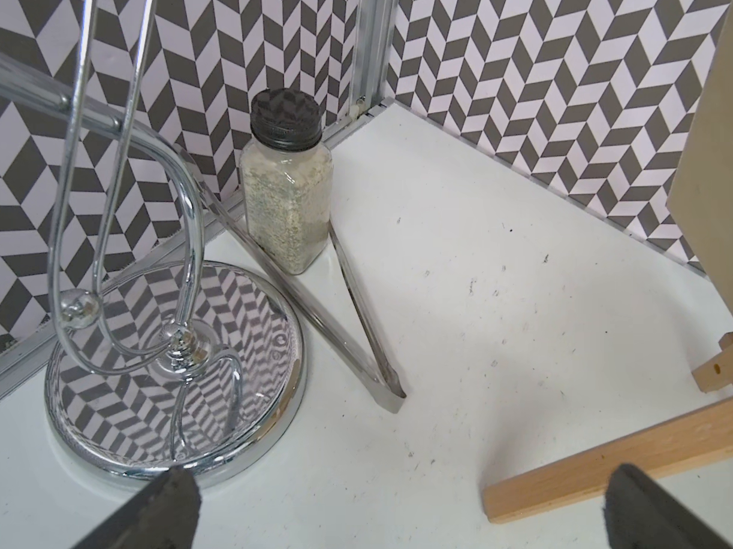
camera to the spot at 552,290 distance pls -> 16.5 in
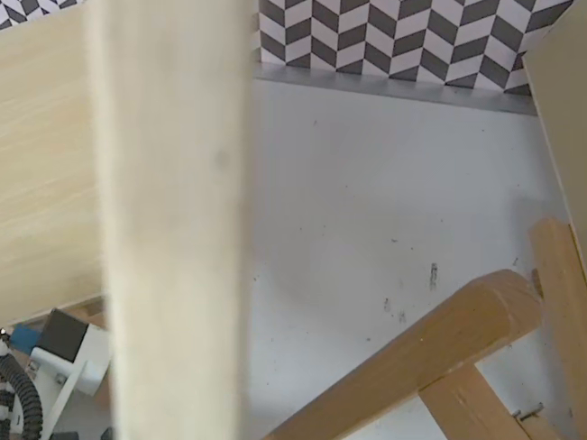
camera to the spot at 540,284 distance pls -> 19.4 in
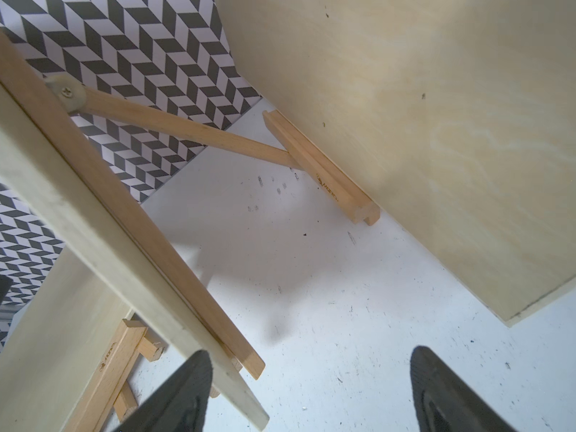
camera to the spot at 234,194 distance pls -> 14.2 in
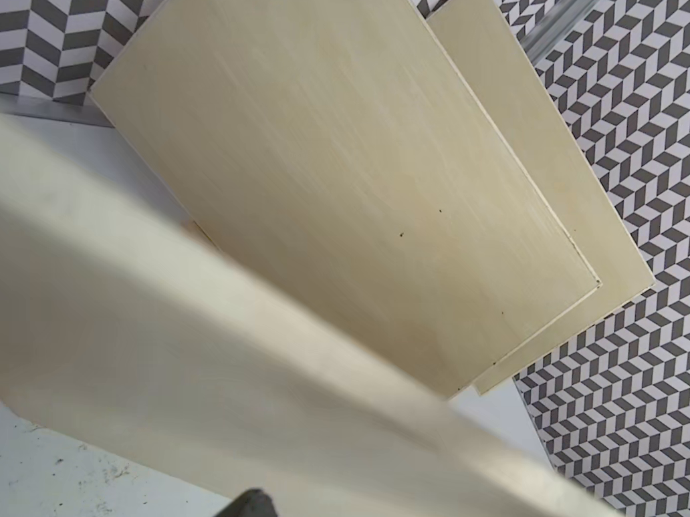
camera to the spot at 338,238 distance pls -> 18.8 in
